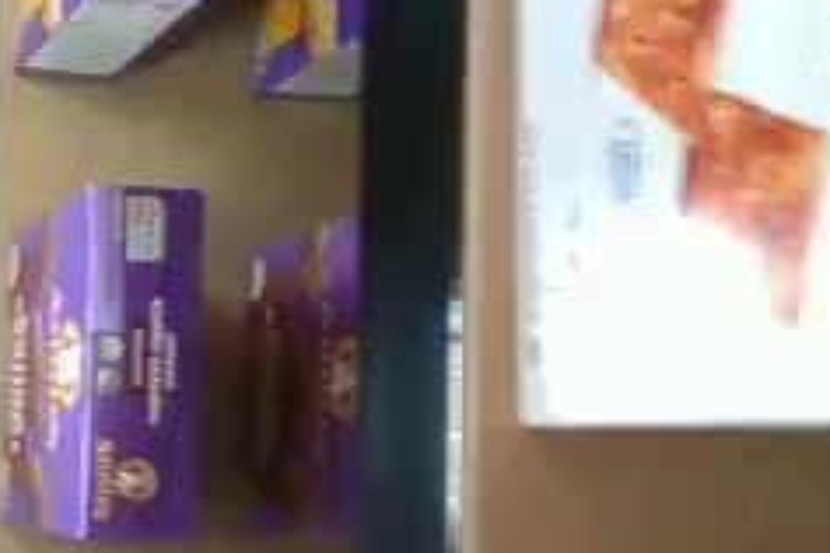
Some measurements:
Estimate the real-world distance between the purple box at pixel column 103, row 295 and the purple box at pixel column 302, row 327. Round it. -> roughly 14 centimetres
